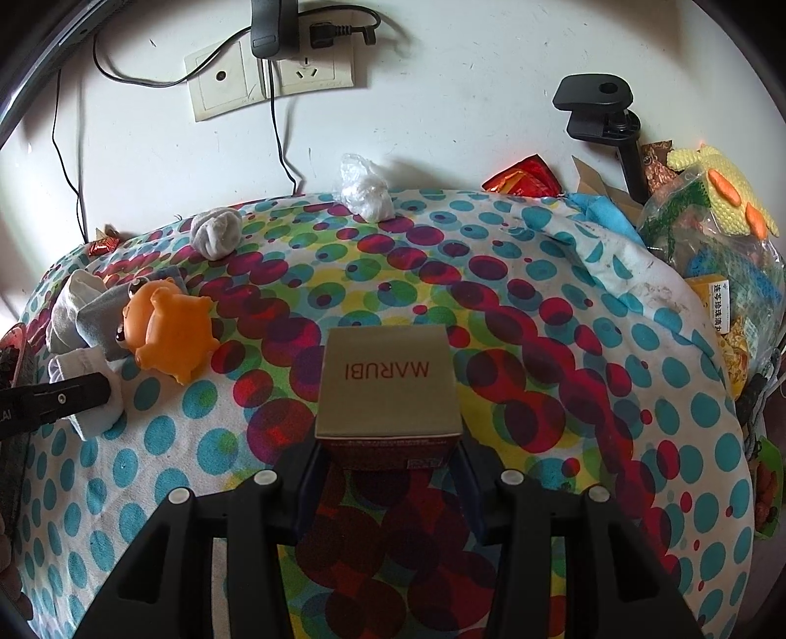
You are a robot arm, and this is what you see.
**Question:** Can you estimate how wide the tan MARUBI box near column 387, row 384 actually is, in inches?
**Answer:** About 1.7 in.

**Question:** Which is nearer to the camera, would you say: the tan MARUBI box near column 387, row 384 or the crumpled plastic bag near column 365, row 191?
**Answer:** The tan MARUBI box.

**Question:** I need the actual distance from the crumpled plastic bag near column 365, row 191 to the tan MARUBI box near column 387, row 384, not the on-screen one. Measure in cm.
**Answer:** About 19.1 cm.

